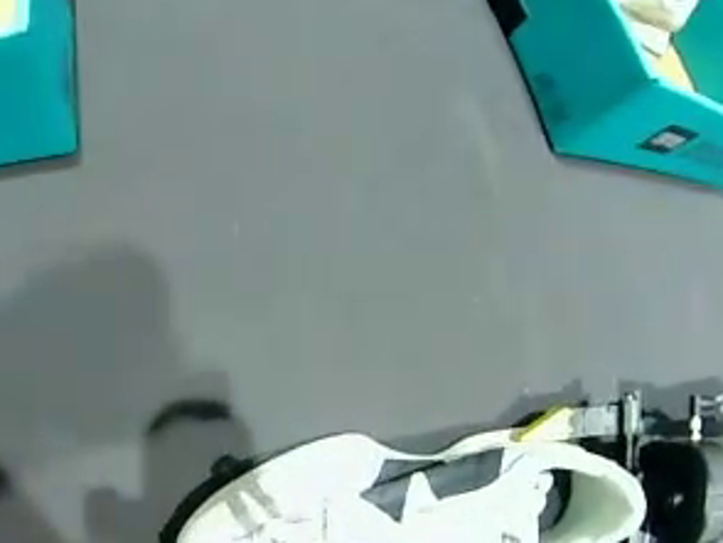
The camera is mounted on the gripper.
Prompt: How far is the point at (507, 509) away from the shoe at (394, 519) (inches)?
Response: 2.6 in

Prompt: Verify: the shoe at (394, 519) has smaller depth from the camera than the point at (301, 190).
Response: yes

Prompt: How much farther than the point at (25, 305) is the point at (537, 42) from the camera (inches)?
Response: 6.1 in

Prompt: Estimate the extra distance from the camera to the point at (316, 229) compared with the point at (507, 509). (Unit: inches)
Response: 3.8 in

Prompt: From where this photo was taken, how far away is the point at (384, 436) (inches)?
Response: 13.4 in

